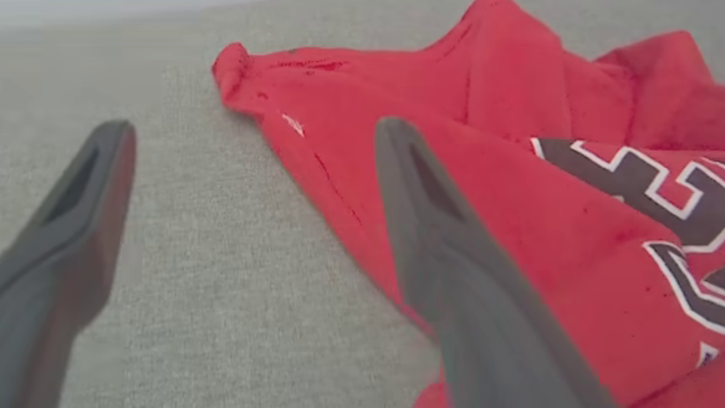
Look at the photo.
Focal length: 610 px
Is the surface at [5, 185] farther from the camera than the surface at [387, 20], or is it the other way around? the surface at [387, 20]
how far away is the surface at [549, 113] from the camera in this shot
A rough figure will do. 30 centimetres
Find the depth of the surface at [672, 183]. A rough figure will do. 27 centimetres
How much farther than the surface at [597, 239] is the surface at [389, 5] from the camera? A rough figure will do. 18 centimetres
From where this photo was taken, how far away is the surface at [450, 75]? A rough figure will do. 35 centimetres
How far do you reckon the surface at [387, 20] is from the surface at [549, 113]? A rough figure will do. 16 centimetres
